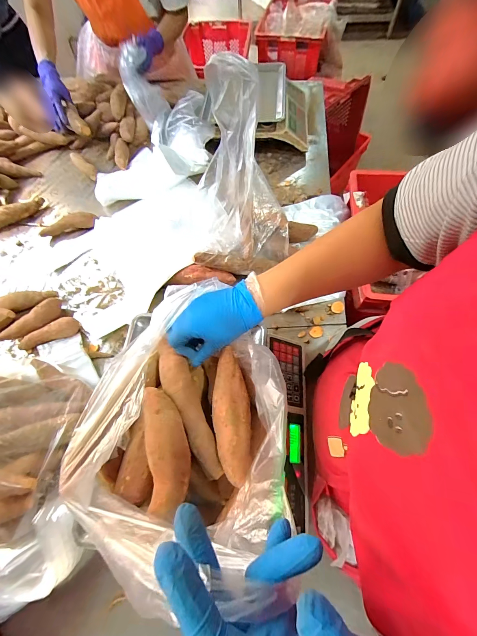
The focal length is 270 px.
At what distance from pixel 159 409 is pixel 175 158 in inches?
28.32

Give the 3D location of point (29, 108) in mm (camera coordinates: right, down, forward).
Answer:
(-829, -830, 1088)

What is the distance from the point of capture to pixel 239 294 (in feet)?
1.15

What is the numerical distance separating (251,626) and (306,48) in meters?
2.21

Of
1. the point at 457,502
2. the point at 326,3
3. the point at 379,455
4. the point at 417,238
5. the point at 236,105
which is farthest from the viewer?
the point at 326,3

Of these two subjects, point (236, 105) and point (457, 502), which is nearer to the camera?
point (457, 502)

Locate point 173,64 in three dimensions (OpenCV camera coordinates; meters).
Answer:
(-0.223, -0.872, 0.946)

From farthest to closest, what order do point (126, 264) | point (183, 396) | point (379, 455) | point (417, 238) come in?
point (126, 264)
point (183, 396)
point (417, 238)
point (379, 455)

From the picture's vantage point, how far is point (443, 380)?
0.540 ft

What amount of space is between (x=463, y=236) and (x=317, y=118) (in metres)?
0.91

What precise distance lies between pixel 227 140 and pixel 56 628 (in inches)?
35.25

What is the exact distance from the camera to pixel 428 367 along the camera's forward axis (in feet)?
0.57

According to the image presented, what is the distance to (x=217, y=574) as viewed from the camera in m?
0.17

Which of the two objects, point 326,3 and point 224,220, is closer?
point 224,220

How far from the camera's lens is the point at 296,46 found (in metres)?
1.53

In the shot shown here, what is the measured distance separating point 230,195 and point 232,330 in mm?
449

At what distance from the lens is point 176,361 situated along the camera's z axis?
378 mm

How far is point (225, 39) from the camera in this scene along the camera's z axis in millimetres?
1659

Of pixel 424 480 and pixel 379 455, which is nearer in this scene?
pixel 424 480

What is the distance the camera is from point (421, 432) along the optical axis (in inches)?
6.77

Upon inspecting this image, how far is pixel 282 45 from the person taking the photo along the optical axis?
4.986ft

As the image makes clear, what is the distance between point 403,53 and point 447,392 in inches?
97.19

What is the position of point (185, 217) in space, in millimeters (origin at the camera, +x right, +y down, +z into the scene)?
(-126, -237, 650)
